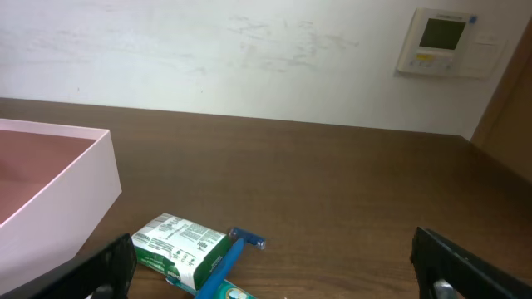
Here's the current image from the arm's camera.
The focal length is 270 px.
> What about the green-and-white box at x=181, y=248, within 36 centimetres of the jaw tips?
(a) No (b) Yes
b
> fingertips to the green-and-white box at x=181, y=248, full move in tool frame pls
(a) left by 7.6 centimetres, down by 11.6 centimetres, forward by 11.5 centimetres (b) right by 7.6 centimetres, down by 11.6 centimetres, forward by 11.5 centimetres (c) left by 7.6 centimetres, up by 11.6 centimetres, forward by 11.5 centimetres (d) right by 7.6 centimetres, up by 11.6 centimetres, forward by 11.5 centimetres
a
